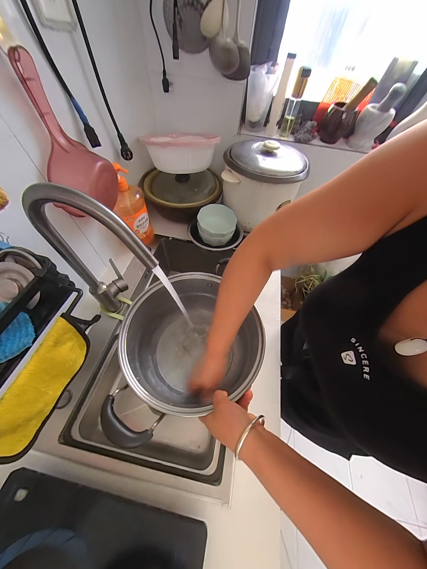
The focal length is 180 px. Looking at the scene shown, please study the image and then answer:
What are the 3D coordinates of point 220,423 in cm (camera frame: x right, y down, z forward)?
(1.0, 20.8, 27.1)

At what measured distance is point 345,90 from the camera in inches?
27.46

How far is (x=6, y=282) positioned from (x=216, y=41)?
32.56 inches

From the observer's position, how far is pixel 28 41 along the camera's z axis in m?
0.309

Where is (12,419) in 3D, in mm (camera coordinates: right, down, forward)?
(-266, 178, 239)

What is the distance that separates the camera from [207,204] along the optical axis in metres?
0.672

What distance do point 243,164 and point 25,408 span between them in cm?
74.1

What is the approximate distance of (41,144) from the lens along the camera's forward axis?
349mm

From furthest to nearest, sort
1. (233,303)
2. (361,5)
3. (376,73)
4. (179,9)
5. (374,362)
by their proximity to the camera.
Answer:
(376,73)
(361,5)
(179,9)
(233,303)
(374,362)

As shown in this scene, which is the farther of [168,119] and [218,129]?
[218,129]

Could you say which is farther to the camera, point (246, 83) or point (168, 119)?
point (168, 119)

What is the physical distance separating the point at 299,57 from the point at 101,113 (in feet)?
2.266

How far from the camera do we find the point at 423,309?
0.167 m

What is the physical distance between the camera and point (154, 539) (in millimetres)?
348

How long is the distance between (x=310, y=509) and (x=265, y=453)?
0.061 m

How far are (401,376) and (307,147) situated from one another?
2.817 ft

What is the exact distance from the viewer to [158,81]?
63.4cm

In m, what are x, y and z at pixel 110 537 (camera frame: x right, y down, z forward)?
(-0.182, 0.446, 0.317)

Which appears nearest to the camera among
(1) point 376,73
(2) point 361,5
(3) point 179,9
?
(3) point 179,9

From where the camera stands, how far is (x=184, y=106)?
71.3 centimetres

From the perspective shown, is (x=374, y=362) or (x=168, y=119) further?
(x=168, y=119)

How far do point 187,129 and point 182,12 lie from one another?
12.93 inches

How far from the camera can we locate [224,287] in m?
0.320
